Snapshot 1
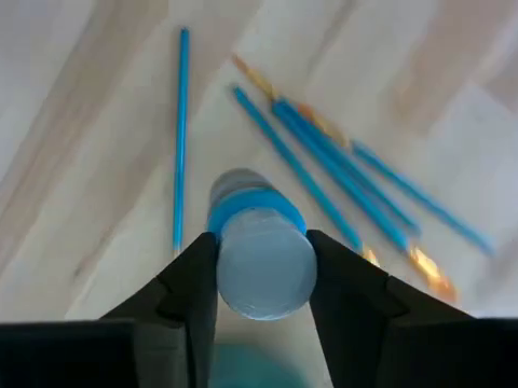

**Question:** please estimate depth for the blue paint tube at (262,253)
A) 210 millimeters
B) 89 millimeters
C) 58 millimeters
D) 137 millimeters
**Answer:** B)

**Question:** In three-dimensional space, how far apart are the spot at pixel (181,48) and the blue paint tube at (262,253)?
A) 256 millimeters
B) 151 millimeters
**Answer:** B)

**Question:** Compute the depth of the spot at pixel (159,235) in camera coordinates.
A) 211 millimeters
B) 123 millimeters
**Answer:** A)

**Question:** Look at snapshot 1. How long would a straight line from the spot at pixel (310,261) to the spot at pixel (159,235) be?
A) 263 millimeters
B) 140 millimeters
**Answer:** B)

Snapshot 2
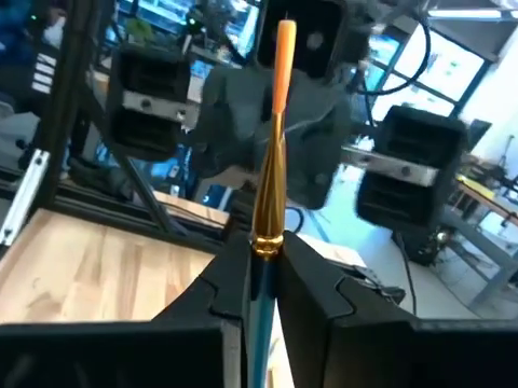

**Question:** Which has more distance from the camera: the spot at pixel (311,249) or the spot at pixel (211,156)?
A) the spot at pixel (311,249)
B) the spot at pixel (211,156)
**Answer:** B)

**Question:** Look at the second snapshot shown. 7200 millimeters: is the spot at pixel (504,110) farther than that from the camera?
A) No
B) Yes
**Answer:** A)

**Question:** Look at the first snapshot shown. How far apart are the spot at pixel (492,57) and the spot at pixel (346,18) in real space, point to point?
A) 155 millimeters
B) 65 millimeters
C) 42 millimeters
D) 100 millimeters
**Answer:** D)

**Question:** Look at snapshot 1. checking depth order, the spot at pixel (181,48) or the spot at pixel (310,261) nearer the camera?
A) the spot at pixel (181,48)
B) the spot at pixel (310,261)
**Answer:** B)

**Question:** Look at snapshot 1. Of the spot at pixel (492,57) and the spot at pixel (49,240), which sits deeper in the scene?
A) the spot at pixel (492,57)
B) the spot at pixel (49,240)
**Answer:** A)

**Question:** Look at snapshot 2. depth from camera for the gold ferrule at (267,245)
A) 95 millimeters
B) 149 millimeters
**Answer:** A)

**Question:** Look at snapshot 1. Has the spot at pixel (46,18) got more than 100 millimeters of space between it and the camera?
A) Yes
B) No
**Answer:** A)

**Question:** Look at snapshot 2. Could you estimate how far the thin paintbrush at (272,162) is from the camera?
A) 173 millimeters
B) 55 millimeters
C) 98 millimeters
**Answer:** C)

